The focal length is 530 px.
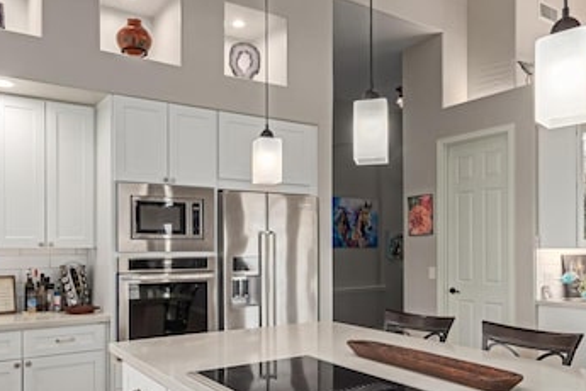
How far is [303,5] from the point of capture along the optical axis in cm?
474

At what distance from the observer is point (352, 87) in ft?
24.5

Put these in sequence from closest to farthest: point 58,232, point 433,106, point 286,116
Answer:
1. point 58,232
2. point 286,116
3. point 433,106

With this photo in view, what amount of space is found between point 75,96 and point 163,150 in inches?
27.6

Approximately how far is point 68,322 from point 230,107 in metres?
2.00

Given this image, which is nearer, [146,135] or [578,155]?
[146,135]

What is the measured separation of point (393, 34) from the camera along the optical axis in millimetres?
5635

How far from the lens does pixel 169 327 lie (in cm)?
372

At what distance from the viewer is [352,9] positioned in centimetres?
520

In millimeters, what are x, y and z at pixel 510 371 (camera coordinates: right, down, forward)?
(738, 606, 1820)

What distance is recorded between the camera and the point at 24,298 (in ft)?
11.9

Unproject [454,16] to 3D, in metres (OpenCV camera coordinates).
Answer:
(1.61, -1.79, 5.72)

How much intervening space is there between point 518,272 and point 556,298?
0.43m

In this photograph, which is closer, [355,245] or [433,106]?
[433,106]

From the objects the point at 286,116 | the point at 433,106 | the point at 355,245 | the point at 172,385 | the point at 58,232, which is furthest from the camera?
the point at 355,245

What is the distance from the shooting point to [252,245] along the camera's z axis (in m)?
4.13

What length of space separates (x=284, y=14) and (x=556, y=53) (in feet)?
10.8

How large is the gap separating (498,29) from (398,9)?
3.50ft

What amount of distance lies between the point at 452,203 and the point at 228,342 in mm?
3504

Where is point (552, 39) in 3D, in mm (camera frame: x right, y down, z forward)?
(737, -436, 1634)

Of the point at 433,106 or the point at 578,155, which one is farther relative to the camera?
the point at 433,106

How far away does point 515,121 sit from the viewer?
4.75 m

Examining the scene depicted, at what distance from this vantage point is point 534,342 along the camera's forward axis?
2.27 metres
